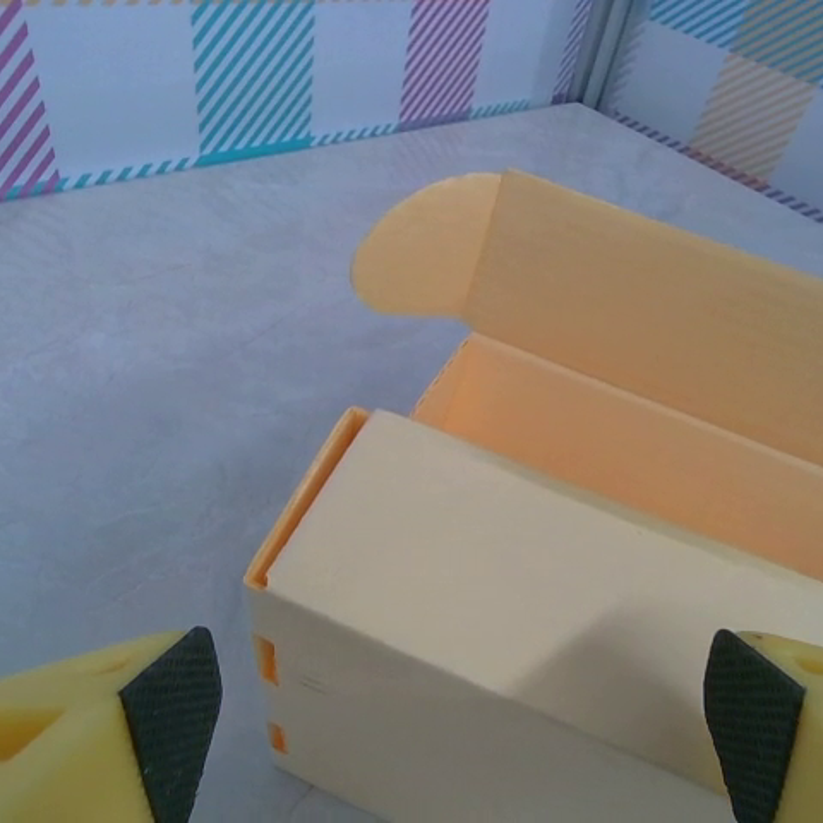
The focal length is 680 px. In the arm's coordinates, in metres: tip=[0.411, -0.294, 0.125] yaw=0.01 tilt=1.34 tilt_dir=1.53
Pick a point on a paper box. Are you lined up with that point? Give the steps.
Paper box: at (604, 583)
Spot straight below the gripper: (455, 685)
Error right in the picture ≈ 0.022 m
Error up in the picture ≈ 0.016 m
Picture right, in the arm's axes = (cos(yaw), sin(yaw)) = (cos(0.01), sin(0.01)) = (1.000, 0.010)
Picture up, in the arm's axes = (-sin(yaw), cos(yaw)) = (-0.010, 1.000)
Move = error right × picture right + error up × picture up = 0.022 × (1.000, 0.010) + 0.016 × (-0.010, 1.000) = (0.022, 0.016) m
Target = tip + move = (0.411, -0.294) + (0.022, 0.016) = (0.433, -0.278) m
Distance to move = √(0.022² + 0.016²) = 0.027 m
Lined up (within 0.02 m)? 0.027 ≥ 0.02, so no
